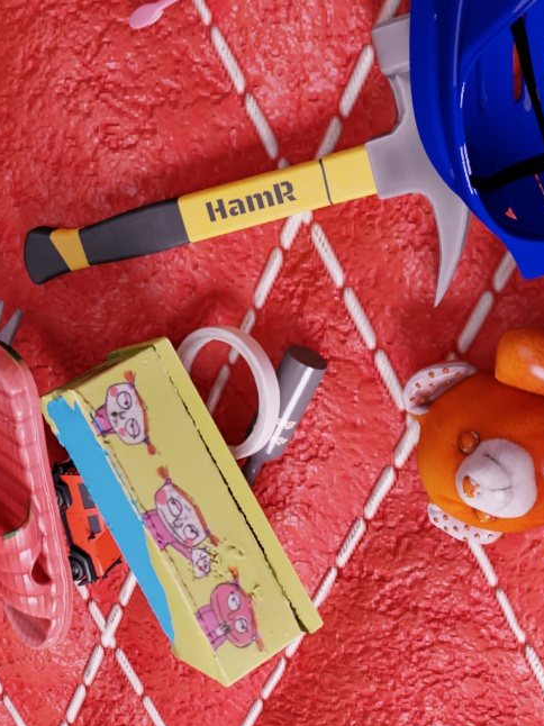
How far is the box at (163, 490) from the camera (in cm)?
70.1
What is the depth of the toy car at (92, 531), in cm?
77.6
